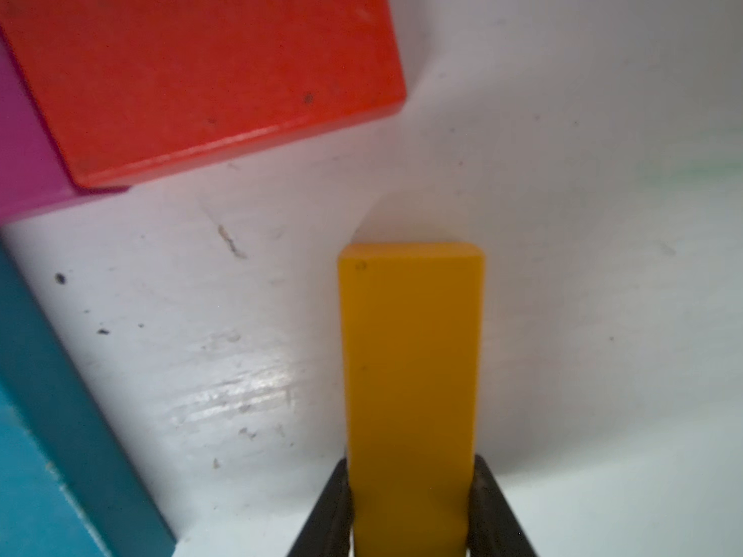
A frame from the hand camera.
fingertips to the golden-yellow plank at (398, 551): 0.7 inches
